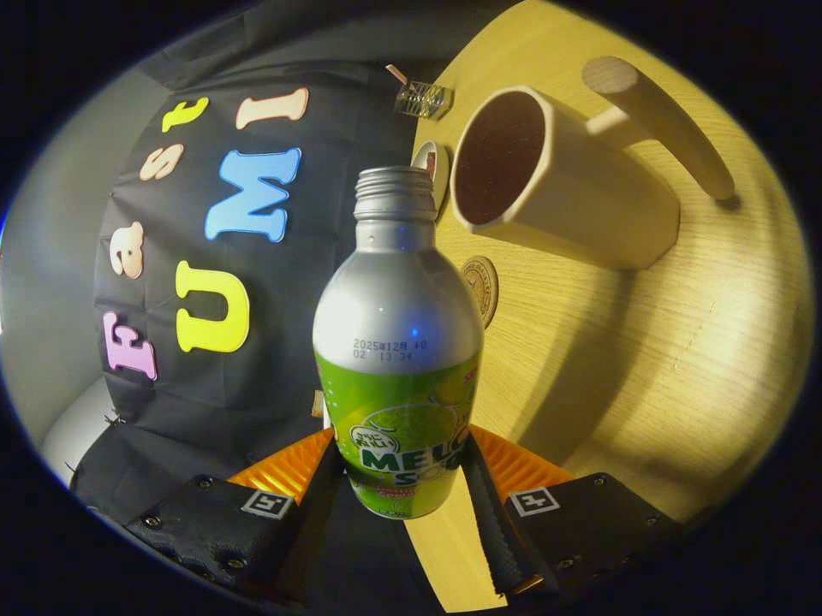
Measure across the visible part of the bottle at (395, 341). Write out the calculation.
Real size ≈ 5.8 cm
Opposite edges: (313, 328), (480, 355)
Apparent size = sqrt((480 - 313)^2 + (355 - 328)^2) = 169 px
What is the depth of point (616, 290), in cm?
15.0
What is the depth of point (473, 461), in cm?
10.8
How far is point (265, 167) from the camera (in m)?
0.65
